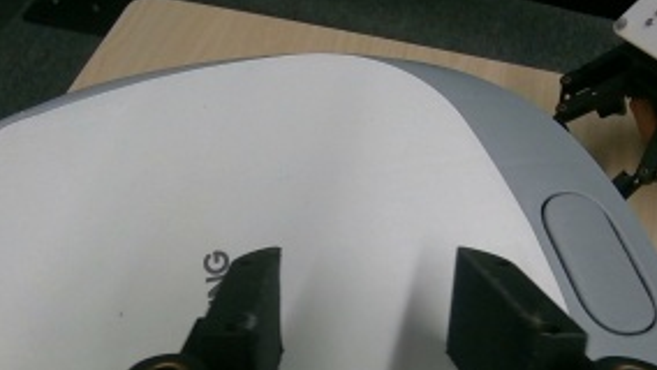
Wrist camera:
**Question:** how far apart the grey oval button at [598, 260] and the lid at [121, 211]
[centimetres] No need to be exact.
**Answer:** 13 cm.

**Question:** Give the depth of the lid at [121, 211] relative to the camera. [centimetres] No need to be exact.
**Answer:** 14 cm.

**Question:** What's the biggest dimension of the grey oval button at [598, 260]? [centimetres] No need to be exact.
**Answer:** 4 cm.

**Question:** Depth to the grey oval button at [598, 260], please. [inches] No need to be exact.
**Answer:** 5 in.

